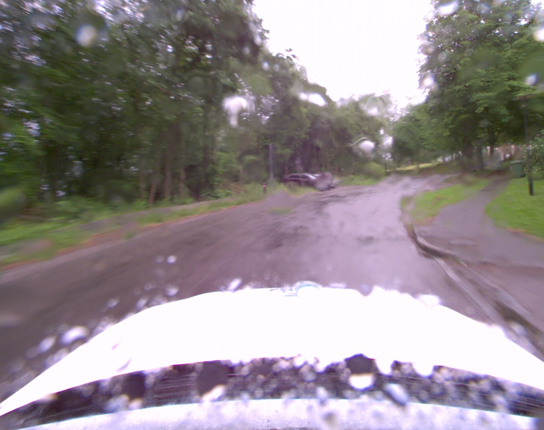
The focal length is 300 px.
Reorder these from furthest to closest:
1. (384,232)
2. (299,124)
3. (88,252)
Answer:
(299,124) → (384,232) → (88,252)

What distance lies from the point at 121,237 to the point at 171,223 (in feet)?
7.33

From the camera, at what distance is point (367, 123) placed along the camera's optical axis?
5349cm

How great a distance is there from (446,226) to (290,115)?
131 feet

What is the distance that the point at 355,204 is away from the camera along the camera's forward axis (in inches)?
518

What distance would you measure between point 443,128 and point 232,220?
20.5 metres

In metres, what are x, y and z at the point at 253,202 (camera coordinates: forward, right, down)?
(16.12, -0.92, -0.69)

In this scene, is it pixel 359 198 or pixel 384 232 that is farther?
pixel 359 198

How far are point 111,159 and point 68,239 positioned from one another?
2125cm

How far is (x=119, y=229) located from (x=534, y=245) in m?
9.84

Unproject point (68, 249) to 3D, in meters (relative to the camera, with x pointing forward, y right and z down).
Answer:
(6.88, -4.34, 0.69)

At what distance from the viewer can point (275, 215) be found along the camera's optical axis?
10.7 metres

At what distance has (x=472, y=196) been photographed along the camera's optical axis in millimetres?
11766

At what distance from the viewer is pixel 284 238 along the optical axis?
285 inches

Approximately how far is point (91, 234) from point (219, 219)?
11.9 ft

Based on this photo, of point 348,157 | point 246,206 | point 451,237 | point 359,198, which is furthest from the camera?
point 348,157

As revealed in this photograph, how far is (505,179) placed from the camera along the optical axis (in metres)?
17.7

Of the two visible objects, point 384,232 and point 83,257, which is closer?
point 83,257

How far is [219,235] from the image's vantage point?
25.8ft

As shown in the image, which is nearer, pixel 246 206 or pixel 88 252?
pixel 88 252

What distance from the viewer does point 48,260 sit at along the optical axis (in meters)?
6.12

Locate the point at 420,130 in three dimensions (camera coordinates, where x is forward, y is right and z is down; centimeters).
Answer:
(5712, 2996, -1683)

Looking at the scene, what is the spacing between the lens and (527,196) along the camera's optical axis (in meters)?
9.26
